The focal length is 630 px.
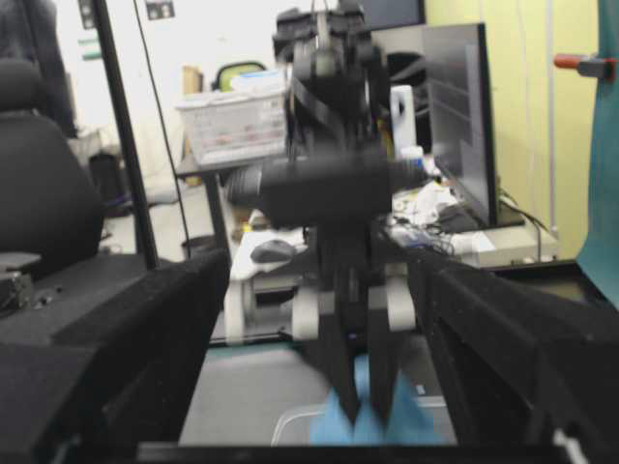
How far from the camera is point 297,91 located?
1.336ft

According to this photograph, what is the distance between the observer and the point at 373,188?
1.111 ft

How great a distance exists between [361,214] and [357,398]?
4.43 inches

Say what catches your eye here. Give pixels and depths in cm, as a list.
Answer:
- towel (373, 425): 37.1 cm

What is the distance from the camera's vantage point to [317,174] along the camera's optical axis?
33.8 centimetres

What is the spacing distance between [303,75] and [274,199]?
10.5 centimetres

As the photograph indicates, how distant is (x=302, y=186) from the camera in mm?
338

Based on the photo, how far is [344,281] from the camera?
371 mm

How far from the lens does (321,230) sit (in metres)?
0.37

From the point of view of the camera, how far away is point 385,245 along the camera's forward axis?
0.38 m

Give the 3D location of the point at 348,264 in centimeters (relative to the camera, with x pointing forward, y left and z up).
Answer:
(36.9, -2.5, -1.4)

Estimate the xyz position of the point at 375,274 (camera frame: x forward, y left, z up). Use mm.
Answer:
(377, -42, -20)

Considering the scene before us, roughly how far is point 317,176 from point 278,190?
23mm

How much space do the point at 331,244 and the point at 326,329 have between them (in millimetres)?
50

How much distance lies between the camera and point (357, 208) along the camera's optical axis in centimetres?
34.3
